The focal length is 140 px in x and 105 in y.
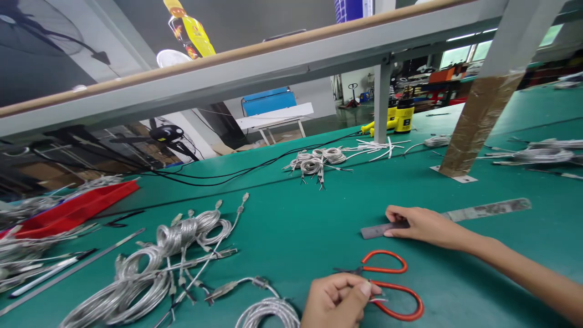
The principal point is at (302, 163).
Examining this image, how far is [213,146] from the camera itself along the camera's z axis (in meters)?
2.938

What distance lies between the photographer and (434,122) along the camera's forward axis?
841 mm

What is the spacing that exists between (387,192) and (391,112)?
683mm

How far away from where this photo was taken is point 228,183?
649 millimetres

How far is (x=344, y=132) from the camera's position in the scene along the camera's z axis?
1.005 metres

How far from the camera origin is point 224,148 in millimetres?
3053

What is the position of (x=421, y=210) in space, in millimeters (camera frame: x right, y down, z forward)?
(220, 116, 263)

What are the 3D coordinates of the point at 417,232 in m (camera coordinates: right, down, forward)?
(0.196, 0.158, 0.243)

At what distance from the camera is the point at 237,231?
379mm

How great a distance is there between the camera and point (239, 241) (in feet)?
1.146

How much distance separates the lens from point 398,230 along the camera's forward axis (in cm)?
26.7

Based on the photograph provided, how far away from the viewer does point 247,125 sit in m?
2.490

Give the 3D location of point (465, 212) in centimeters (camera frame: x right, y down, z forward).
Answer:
(33.7, 13.6, 29.3)
